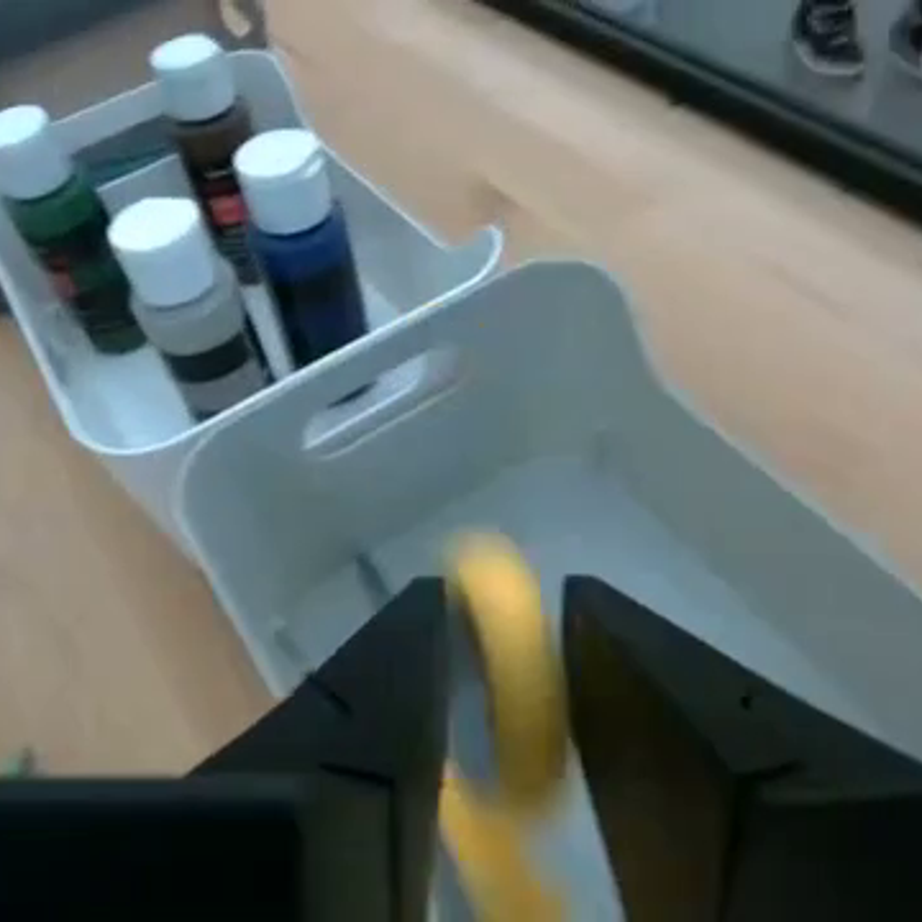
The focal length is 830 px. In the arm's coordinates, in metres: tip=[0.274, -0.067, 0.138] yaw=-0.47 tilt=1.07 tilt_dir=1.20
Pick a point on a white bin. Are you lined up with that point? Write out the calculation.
White bin: at (129, 423)
Going straight down, the gripper lands at: (498, 606)
Error right in the picture ≈ -0.151 m
Error up in the picture ≈ 0.172 m
Picture right, in the arm's axes = (cos(yaw), sin(yaw)) = (cos(-0.47), sin(-0.47)) = (0.892, -0.453)
Picture up, in the arm's axes = (-sin(yaw), cos(yaw)) = (0.453, 0.892)
Move = error right * picture right + error up * picture up = -0.151 * (0.892, -0.453) + 0.172 * (0.453, 0.892) = (-0.057, 0.222) m
Goal = tip + move = (0.274, -0.067) + (-0.057, 0.222) = (0.217, 0.155) m
Length of the move = sqrt((-0.057)^2 + 0.222^2) = 0.229 m
Lined up (within 0.02 m)? 0.229 >= 0.02, so no
